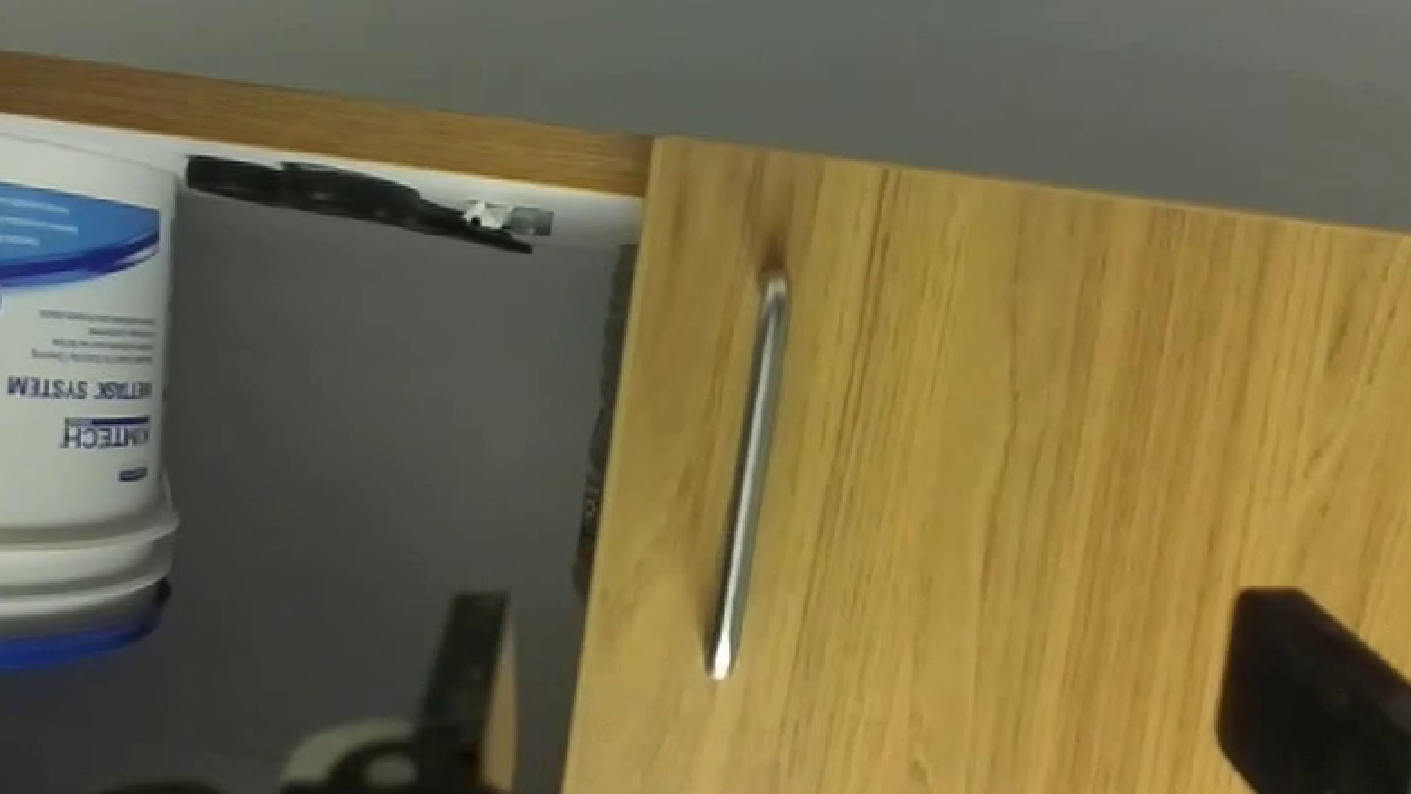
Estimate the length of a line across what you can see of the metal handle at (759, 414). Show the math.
True span ≈ 10.5 cm
Endpoints: (721, 679), (780, 268)
Apparent span = sqrt((780 - 721)^2 + (679 - 268)^2) = 415 px
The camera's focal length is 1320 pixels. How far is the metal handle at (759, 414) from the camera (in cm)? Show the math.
Depth = focal length * true span / apparent span = 1320 * 10.5 / 415 = 33.4 cm
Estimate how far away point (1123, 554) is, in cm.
33.9
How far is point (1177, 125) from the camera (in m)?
0.678
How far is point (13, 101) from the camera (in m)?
0.406
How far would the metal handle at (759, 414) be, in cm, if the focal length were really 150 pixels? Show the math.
Depth = focal length * true span / apparent span = 150 * 10.5 / 415 = 3.8 cm
